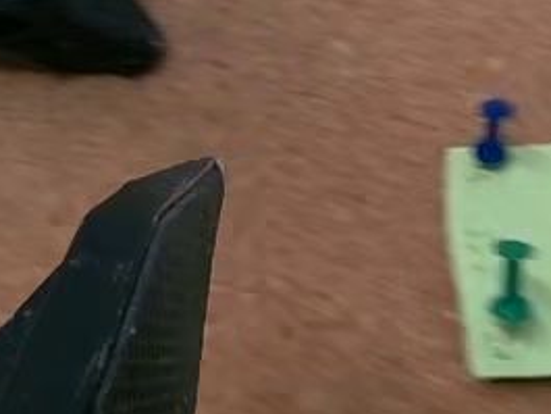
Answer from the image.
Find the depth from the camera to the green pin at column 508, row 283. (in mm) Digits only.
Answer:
148
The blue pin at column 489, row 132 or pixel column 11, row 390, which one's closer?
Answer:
pixel column 11, row 390
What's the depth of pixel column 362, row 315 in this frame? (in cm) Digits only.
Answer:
15.4
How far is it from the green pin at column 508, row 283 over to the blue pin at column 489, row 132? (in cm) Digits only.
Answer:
3.4
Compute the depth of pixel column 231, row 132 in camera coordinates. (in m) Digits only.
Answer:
0.183
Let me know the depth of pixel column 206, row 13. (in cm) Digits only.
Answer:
20.7
